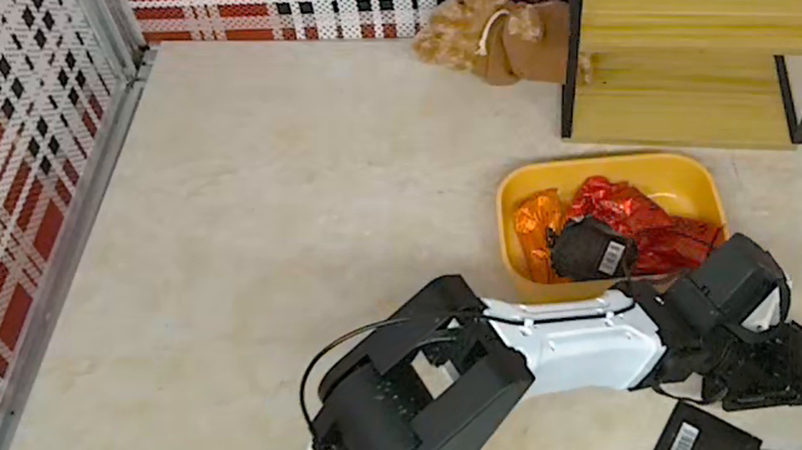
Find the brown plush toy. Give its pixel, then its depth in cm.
(507, 41), 111.1 cm
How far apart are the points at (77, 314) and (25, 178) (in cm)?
17.6
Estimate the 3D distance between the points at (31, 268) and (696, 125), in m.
0.803
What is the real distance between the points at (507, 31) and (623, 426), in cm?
46.8
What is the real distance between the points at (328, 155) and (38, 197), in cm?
33.8
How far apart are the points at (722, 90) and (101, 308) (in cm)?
77.5
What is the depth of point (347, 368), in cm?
58.6
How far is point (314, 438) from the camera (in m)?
0.585
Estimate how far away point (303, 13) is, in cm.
126.9
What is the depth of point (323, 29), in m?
1.294
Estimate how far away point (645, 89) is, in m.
1.189
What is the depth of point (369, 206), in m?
1.080
